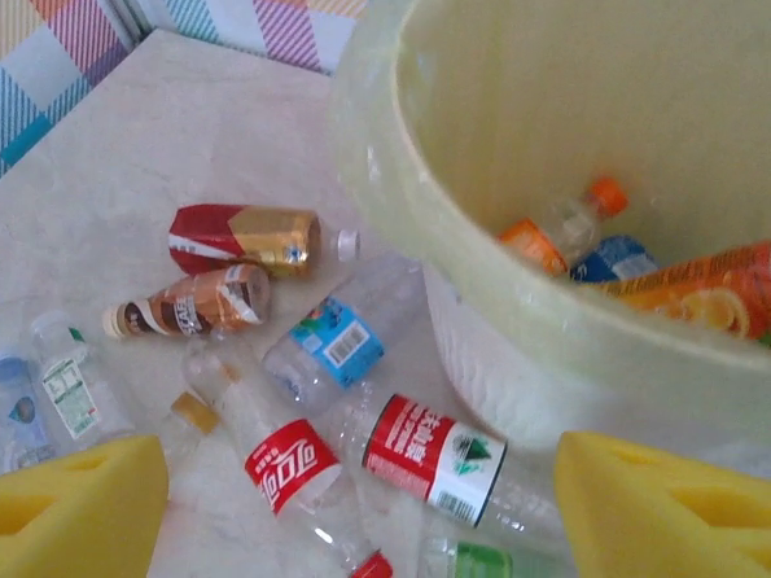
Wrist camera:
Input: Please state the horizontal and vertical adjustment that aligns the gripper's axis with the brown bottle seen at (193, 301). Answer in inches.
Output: Go 5.7 in left and 6.1 in down.
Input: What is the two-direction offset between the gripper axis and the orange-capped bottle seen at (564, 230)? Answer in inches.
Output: You'd move 7.0 in right and 3.4 in down.
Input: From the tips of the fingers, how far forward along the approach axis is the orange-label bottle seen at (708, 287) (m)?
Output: 0.192 m in the pointing direction.
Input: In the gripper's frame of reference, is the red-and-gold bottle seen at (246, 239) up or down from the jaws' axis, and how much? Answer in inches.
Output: It's 4.4 in down.
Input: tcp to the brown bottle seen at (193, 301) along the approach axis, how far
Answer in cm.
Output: 32.9 cm.
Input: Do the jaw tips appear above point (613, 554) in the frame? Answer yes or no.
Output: Yes.
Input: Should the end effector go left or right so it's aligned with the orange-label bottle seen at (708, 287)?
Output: Right.
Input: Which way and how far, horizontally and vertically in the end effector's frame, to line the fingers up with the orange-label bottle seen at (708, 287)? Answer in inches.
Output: You'd move 8.1 in right and 2.6 in down.
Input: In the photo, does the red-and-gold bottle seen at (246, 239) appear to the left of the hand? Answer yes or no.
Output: yes
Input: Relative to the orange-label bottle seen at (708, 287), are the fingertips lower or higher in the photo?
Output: The fingertips are lower in the photo.
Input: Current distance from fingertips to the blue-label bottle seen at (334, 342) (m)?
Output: Distance is 0.314 m.
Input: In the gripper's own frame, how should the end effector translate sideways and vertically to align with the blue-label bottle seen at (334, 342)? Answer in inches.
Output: Move 0.6 in left and 6.3 in down.
